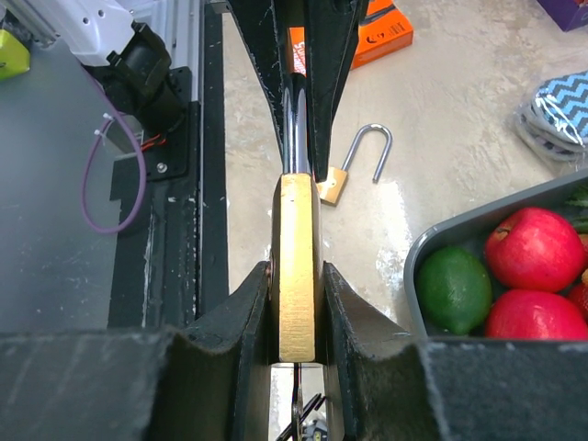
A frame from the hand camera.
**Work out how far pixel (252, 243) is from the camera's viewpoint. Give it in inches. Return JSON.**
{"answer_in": 17.4}

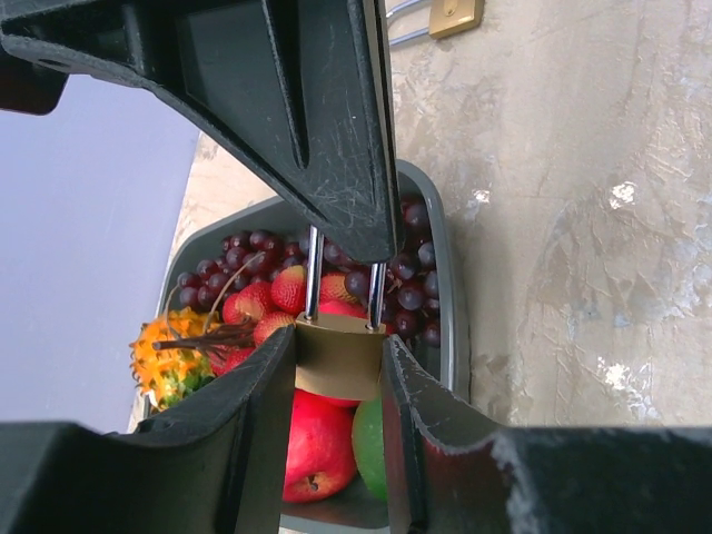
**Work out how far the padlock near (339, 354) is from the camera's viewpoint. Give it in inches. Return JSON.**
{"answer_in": 5.6}

